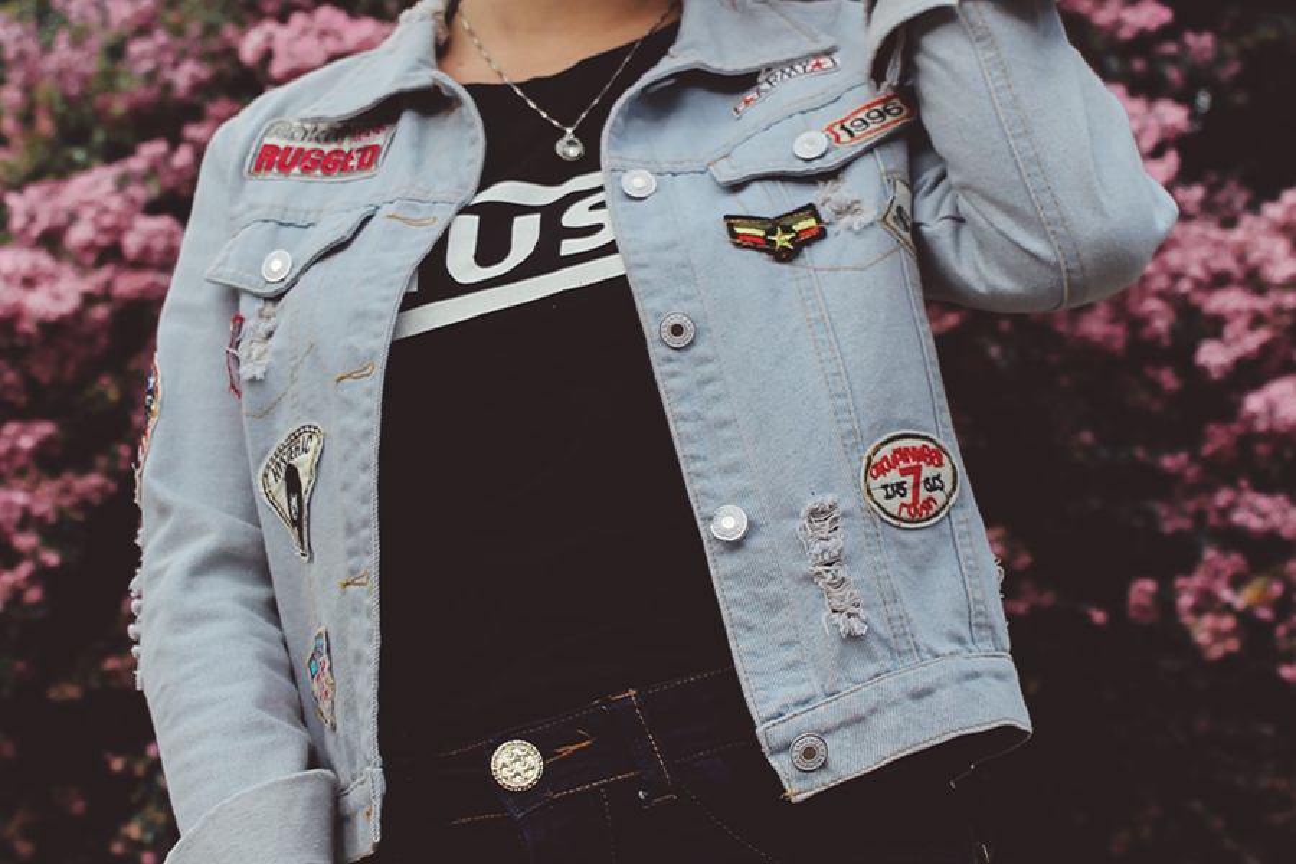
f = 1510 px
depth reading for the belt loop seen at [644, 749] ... 759 millimeters
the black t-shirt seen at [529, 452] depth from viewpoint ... 806 millimeters
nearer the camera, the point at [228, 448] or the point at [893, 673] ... the point at [893, 673]
